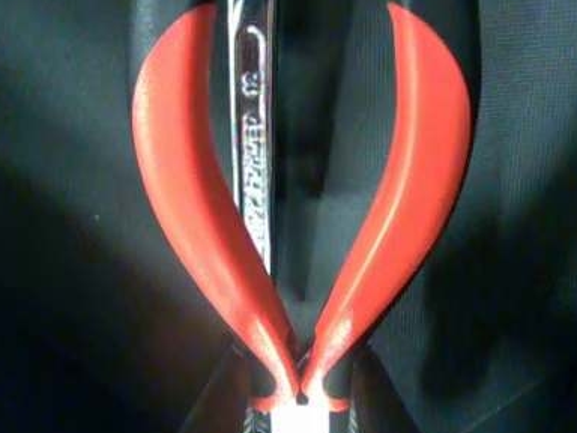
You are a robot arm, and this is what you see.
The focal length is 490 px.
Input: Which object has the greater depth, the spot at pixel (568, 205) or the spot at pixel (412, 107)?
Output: The spot at pixel (568, 205).
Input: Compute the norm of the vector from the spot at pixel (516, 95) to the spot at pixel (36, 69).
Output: 11.7 centimeters.
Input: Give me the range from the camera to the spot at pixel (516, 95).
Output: 11.0 centimeters.
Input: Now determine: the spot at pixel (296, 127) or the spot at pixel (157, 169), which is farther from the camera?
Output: The spot at pixel (296, 127).
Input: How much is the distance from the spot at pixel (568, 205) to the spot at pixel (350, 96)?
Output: 5.9 centimeters.
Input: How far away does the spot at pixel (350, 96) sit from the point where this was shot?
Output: 11.6 centimeters.
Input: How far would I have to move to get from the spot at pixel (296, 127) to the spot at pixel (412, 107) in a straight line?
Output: 5.5 centimeters.
